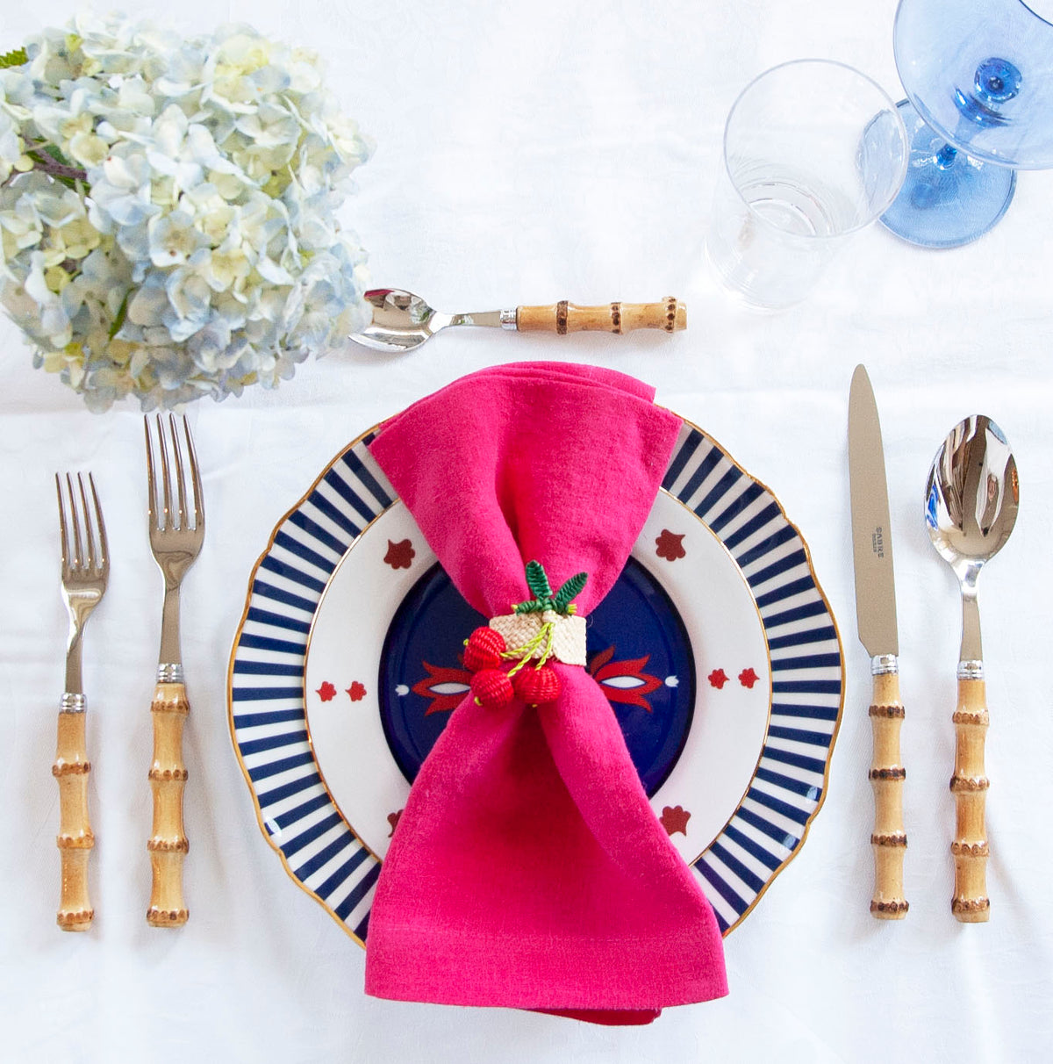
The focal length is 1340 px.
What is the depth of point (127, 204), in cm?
42.2
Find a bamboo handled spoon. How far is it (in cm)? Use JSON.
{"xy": [968, 546], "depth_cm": 57.7}
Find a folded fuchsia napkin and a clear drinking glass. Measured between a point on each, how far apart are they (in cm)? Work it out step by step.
Folded fuchsia napkin: pixel (515, 772), depth ≈ 53.5 cm
Clear drinking glass: pixel (802, 176), depth ≈ 59.6 cm
Difference across the image ≈ 28.4 cm
Depth difference = 59.6 − 53.5 = 6.1 cm
Distance = √(difference across the image² + depth difference²) = √(28.4² + 6.1²) = 29.0 cm
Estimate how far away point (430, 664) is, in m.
0.56
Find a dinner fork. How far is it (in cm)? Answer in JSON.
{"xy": [169, 686], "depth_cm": 56.7}
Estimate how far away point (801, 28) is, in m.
0.61
